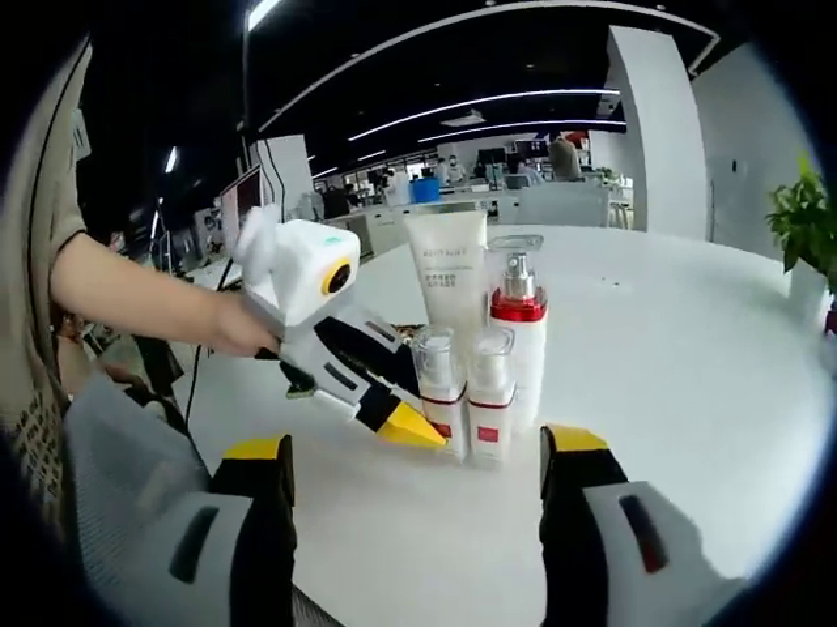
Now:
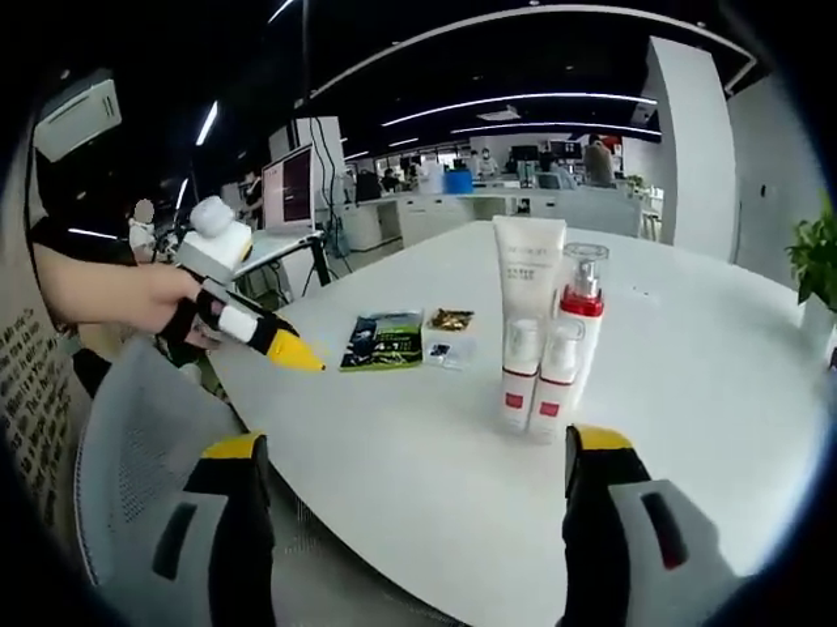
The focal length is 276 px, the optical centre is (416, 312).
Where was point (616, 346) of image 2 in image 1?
[583, 347]
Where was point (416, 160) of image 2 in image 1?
[387, 172]
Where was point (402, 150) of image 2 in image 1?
[370, 164]
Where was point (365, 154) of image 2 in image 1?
[334, 171]
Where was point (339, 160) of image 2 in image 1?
[306, 178]
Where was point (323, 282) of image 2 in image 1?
hidden
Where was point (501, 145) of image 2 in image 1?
[468, 150]
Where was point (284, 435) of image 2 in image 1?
hidden
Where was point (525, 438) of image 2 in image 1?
[472, 463]
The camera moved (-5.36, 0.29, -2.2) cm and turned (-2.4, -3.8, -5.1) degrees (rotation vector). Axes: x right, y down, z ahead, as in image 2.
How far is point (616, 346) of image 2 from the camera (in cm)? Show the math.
Match in image 1: (583, 347)
Lens distortion: too large to triangulate
Depth by eye ≈ 30.9 cm
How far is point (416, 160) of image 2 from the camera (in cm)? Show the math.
Match in image 1: (387, 172)
Lens distortion: too large to triangulate
Depth by eye ≈ 477.5 cm
